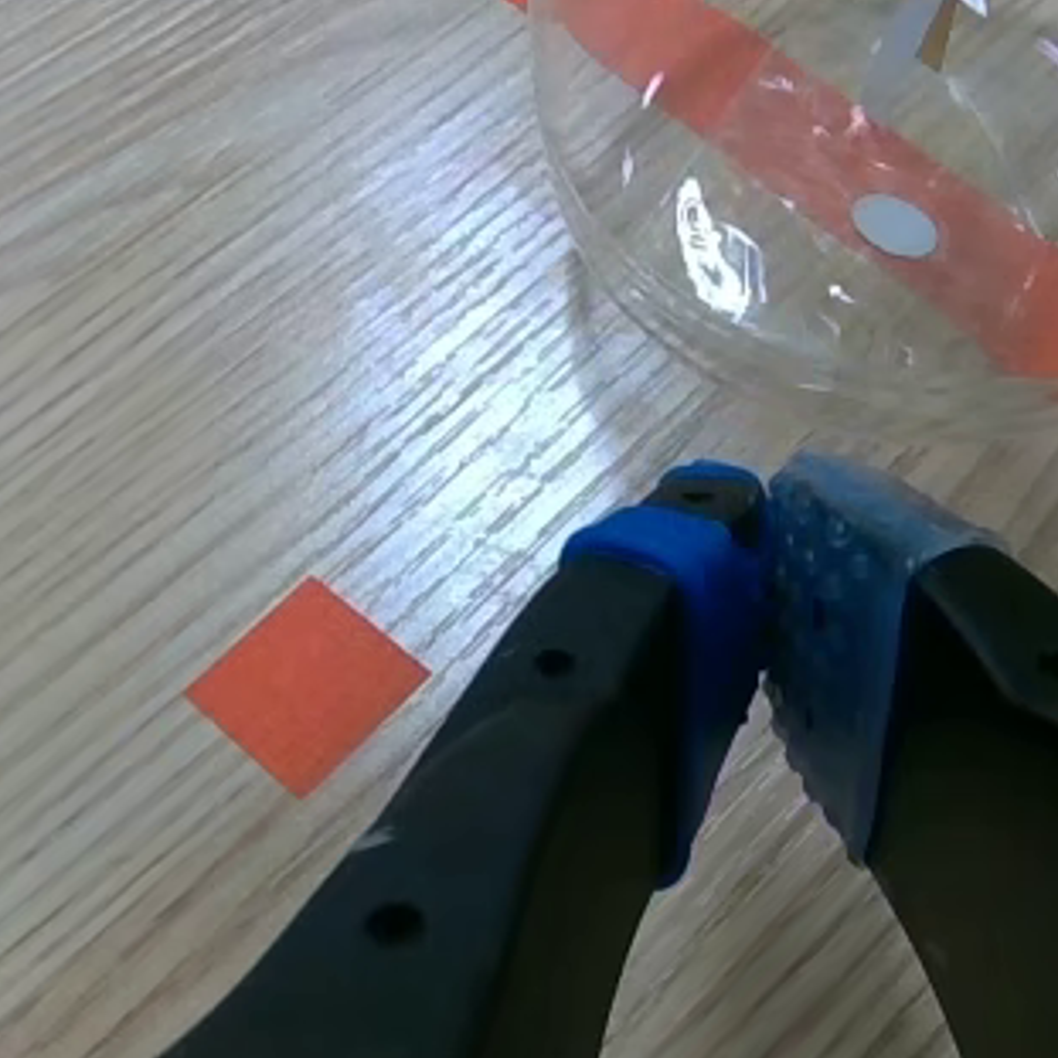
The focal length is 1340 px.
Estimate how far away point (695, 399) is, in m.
0.170
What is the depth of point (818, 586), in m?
0.111
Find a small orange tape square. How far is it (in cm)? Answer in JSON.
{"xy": [314, 675], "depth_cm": 15.3}
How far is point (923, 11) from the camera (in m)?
0.197
